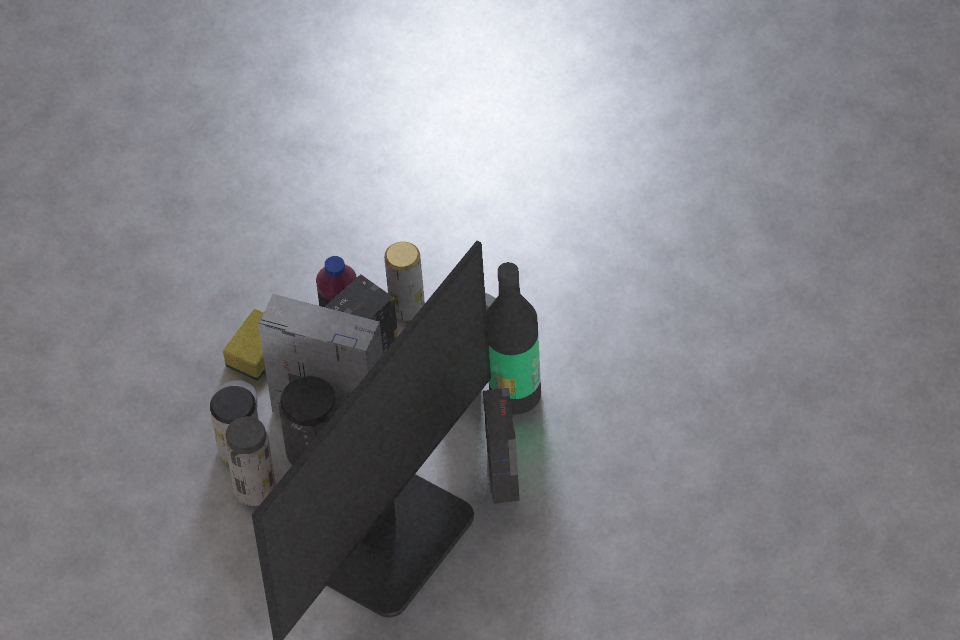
What's the depth of the surface at (959, 400) in this frame?
Answer: About 519 centimetres.
Camera-to-monitor seen at (371, 464) range?
Answer: About 489 centimetres.
camera to the box seen at (501, 445) distance pls
Answer: About 500 centimetres.
The jar seen at (249, 460) — depth?
Answer: About 503 centimetres.
